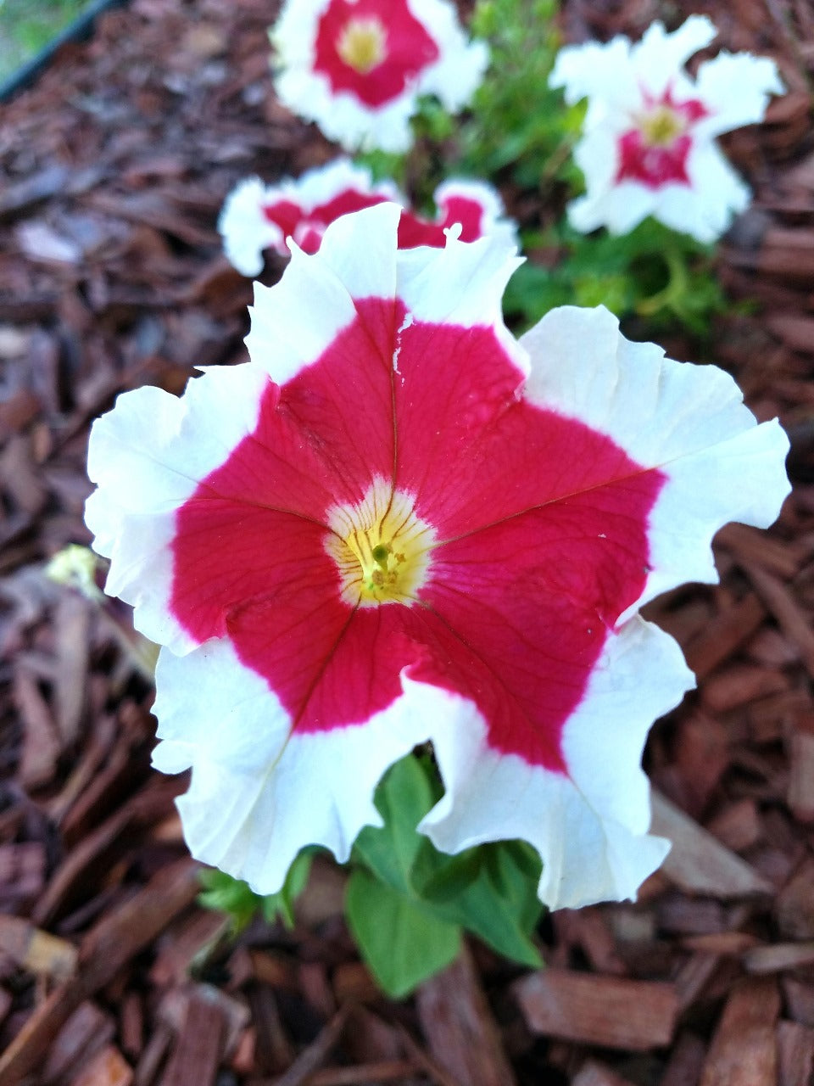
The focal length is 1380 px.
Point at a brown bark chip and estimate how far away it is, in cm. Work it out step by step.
Position in the image: (598, 1008)
Opposite edges: (515, 995), (674, 1021)
Span in the image = √((674 - 515)² + (1021 - 995)²) = 161 px
Actual span ≈ 2.7 cm
Distance = focal length · actual span / span in the image = 1380 · 2.7 / 161 = 23.1 cm
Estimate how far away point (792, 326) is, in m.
0.31
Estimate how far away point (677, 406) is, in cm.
16.7
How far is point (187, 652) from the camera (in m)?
0.17
